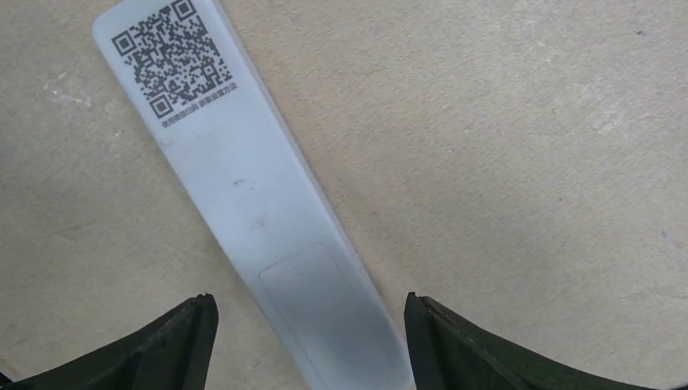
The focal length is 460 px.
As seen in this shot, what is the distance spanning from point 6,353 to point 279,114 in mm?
146

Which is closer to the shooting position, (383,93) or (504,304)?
(383,93)

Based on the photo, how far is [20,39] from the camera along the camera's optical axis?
0.143m

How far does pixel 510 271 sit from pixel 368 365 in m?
0.063

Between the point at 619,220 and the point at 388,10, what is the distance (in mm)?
111

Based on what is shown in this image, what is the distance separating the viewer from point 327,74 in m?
0.152

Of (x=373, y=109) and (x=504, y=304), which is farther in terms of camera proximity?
(x=504, y=304)

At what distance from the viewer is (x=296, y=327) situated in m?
0.150

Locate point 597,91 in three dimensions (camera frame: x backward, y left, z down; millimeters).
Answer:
(-159, -84, -34)

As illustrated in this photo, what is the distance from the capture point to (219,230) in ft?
0.460

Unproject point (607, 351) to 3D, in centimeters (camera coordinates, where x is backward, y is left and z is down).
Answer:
(-18.3, -10.3, 6.2)

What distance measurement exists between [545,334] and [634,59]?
10.2 cm

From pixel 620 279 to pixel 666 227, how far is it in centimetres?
2.4

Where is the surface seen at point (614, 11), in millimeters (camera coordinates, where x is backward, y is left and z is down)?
(-153, -86, -58)

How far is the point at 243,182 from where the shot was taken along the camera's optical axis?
137 mm

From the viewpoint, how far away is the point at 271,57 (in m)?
0.149

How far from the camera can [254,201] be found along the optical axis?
0.138m

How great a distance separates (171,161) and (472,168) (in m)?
0.100

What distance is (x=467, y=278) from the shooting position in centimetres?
17.2

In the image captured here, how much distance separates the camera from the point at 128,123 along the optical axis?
0.151 m
